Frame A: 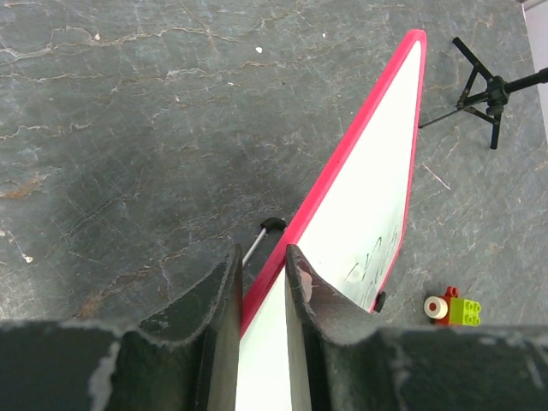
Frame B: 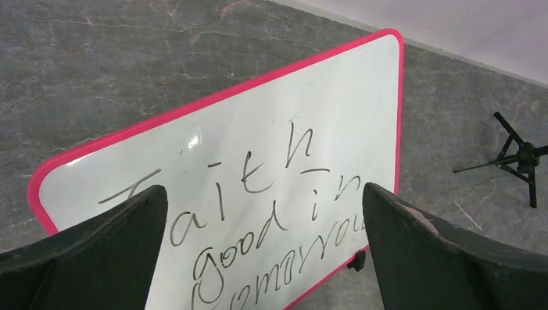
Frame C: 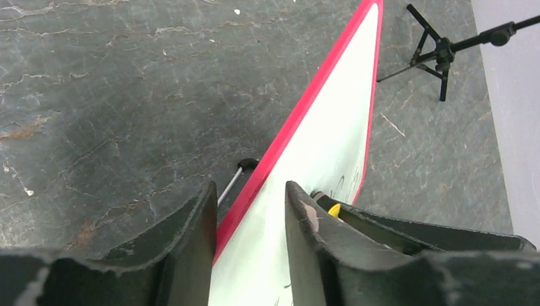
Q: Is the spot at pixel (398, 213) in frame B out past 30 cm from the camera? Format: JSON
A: {"value": false}
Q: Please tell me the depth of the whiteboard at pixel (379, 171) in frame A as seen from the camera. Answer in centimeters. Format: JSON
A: {"value_cm": 23.6}
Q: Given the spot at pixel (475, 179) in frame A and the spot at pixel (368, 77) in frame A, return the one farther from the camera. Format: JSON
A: {"value": "spot at pixel (475, 179) in frame A"}
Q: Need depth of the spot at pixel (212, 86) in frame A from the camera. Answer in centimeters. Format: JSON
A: {"value_cm": 35.5}
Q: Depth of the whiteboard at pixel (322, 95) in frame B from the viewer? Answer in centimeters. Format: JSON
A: {"value_cm": 31.7}
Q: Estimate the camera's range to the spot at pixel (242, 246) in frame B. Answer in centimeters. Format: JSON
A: {"value_cm": 31.6}
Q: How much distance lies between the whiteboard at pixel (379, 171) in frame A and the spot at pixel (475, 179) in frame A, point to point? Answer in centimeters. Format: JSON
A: {"value_cm": 42.1}
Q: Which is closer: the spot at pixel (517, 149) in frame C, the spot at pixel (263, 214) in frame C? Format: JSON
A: {"value": "spot at pixel (263, 214) in frame C"}
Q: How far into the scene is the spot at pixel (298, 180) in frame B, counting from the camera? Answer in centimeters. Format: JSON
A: {"value_cm": 33.0}
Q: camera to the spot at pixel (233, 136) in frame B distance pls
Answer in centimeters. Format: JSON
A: {"value_cm": 26.5}
